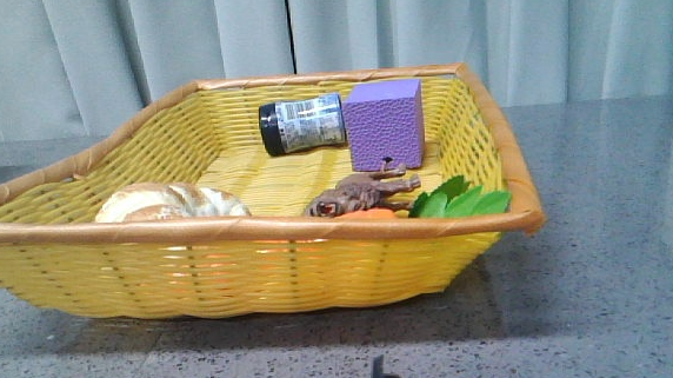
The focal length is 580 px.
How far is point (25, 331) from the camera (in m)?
0.322
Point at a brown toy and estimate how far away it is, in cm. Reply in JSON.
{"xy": [360, 191], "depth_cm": 37.1}
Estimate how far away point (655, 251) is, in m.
0.349
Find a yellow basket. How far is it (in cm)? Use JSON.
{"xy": [255, 273], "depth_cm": 26.4}
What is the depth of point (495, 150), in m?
0.331
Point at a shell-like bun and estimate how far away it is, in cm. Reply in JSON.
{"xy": [173, 204], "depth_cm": 32.8}
